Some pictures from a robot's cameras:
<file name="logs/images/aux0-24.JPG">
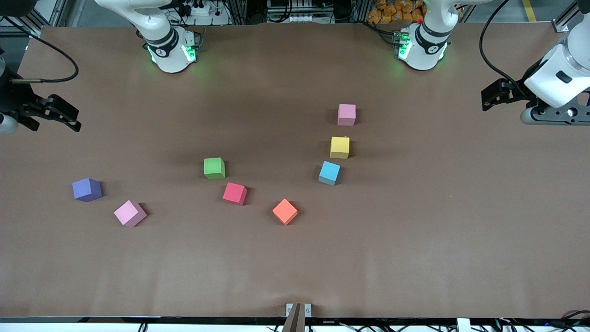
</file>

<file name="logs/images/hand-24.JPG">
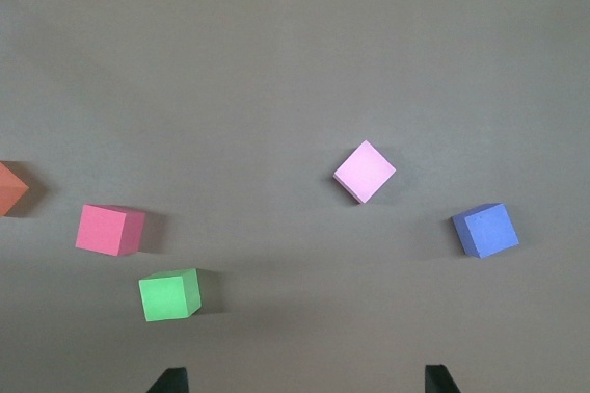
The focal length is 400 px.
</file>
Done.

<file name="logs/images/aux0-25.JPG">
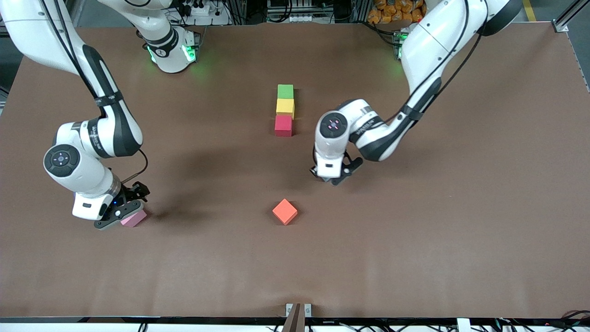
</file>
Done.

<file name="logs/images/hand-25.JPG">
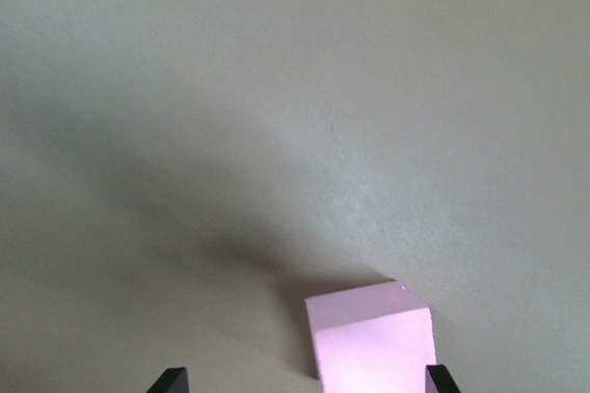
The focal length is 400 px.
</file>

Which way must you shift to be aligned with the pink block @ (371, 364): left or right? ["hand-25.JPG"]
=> right
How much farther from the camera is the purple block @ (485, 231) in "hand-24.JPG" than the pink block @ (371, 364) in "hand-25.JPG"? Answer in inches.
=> 13.5
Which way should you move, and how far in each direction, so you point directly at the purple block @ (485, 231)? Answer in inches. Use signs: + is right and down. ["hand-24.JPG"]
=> [+8.6, -0.3]
